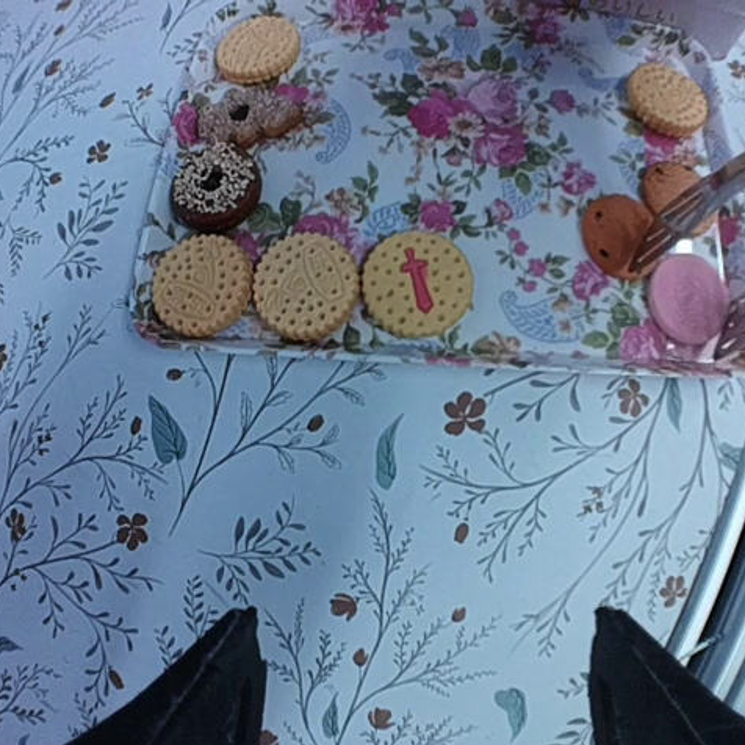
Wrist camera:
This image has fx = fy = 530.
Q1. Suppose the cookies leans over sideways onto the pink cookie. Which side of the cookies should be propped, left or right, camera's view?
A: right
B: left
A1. A

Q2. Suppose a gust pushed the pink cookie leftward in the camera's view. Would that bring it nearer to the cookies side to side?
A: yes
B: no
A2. A

